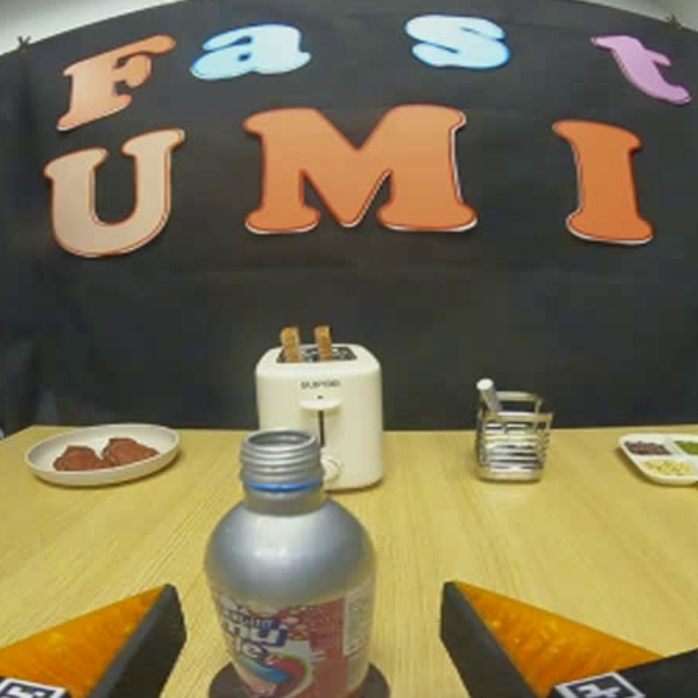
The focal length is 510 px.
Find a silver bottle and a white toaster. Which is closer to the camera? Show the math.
Silver bottle: at (292, 582), depth: about 19.0 cm
White toaster: at (320, 413), depth: about 58.8 cm
Depths: 19.0 < 58.8
Closer to the camera: silver bottle
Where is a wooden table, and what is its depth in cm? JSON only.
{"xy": [690, 554], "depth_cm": 35.0}
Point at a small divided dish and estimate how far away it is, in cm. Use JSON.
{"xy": [686, 458], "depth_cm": 53.8}
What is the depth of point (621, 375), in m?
0.783
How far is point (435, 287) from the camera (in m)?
0.829
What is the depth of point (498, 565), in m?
0.403
